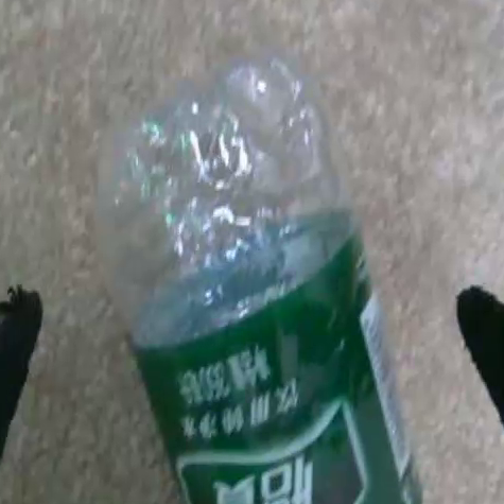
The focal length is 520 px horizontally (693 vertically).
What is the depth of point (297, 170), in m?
0.10
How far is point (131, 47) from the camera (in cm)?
15.7
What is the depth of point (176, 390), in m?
0.11
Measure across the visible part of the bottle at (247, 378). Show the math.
Physical span ≈ 5.4 cm
Edges: (152, 407), (383, 339)
Span in the image = √((383 - 152)² + (407 - 339)²) = 241 px
